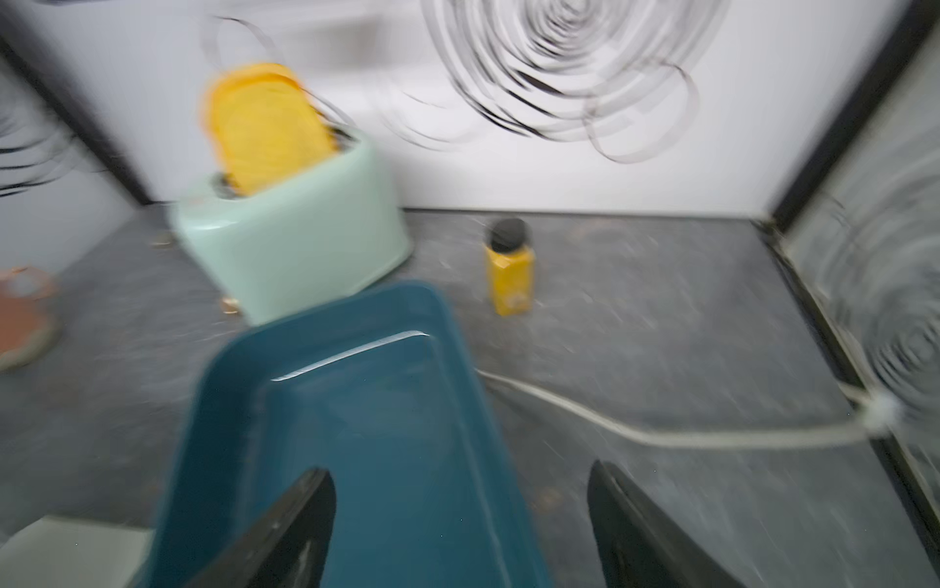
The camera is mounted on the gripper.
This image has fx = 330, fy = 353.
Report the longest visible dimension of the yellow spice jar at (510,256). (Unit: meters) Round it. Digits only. 0.11
